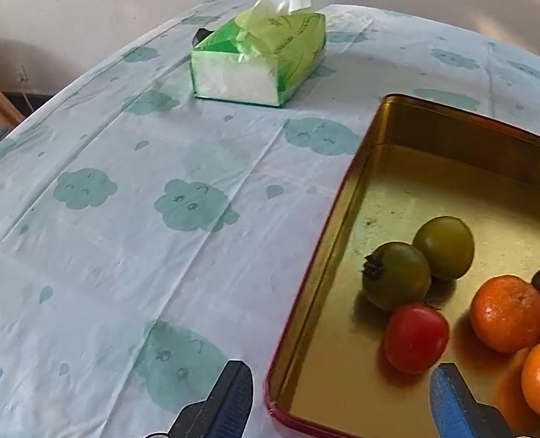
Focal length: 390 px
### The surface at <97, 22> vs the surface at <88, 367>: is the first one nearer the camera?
No

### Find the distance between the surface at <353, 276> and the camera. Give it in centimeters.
21.6 centimetres

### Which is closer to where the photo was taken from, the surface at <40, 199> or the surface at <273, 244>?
The surface at <273, 244>

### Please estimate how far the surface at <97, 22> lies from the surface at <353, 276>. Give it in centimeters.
133.4 centimetres

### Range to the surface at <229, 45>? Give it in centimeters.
32.5 centimetres

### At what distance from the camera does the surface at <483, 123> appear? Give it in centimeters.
24.5 centimetres

